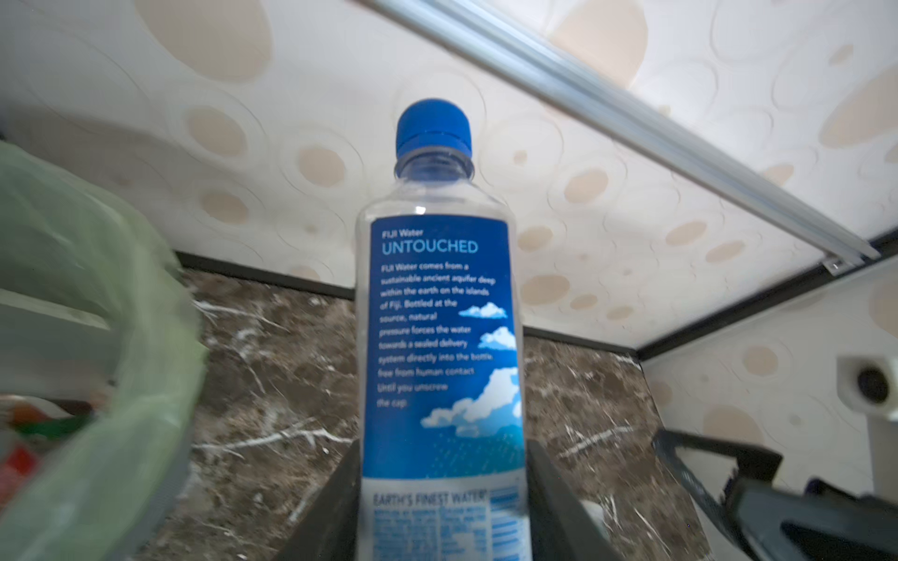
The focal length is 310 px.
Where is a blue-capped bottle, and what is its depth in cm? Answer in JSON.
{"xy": [441, 361], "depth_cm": 7.6}
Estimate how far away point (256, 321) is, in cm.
46.6
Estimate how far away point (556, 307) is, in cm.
69.4
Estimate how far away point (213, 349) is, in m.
0.425
